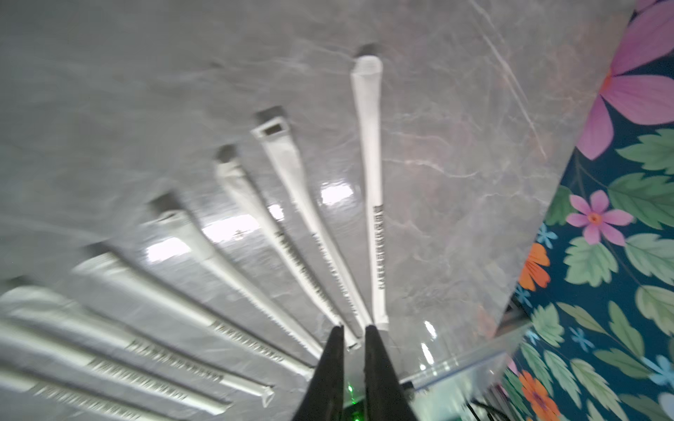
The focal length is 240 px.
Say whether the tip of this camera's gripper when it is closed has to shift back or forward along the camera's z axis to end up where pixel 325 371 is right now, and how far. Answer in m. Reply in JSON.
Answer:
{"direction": "back", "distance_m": 0.024}

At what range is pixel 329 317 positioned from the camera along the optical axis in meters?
0.223

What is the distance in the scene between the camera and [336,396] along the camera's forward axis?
2.88 inches

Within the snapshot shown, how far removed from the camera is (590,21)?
0.135 m

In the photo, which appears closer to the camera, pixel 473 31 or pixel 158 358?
pixel 473 31

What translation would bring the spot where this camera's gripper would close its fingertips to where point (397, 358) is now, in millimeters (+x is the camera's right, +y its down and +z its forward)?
(68, 145, 229)

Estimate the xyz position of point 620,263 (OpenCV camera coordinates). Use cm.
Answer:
(29.0, 5.8, 25.1)

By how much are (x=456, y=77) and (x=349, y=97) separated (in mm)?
61

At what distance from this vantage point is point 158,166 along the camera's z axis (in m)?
0.112

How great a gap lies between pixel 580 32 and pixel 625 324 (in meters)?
0.307

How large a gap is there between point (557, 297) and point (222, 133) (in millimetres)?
453

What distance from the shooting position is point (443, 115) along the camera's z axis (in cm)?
14.1

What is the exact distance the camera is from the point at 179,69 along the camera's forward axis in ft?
0.311

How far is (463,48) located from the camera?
123 millimetres

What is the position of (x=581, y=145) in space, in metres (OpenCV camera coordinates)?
(0.251, -0.060, 0.254)

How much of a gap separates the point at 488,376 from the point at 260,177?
599 mm

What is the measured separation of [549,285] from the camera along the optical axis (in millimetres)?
347

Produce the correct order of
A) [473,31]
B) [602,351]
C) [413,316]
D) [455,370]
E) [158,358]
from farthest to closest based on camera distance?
[455,370], [602,351], [413,316], [158,358], [473,31]

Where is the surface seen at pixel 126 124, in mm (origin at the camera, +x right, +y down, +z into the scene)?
(-94, -32, 100)

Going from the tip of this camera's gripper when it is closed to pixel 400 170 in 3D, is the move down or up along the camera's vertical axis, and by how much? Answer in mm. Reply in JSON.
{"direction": "up", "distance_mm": 72}

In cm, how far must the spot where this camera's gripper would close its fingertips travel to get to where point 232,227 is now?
9.2

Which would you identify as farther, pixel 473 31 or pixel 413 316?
pixel 413 316

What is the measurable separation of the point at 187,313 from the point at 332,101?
0.168 meters

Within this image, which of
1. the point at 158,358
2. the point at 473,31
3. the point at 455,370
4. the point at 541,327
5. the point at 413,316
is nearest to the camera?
the point at 473,31

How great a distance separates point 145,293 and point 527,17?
265 mm

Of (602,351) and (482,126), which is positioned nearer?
(482,126)

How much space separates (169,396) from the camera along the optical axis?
212mm
